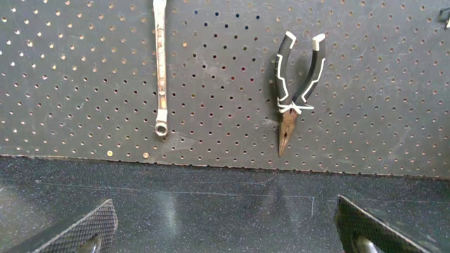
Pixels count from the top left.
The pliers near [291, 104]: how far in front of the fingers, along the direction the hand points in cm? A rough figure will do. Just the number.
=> 21
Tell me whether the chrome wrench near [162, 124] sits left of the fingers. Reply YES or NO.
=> YES.
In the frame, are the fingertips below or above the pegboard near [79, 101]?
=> Below.
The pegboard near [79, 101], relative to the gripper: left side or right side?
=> left
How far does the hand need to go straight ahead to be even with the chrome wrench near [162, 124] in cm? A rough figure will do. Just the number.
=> 20
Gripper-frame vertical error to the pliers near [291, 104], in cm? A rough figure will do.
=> down: 3
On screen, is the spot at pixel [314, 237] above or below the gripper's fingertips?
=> Below.
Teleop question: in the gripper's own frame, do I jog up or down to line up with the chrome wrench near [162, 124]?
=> down
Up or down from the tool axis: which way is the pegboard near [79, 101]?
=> down
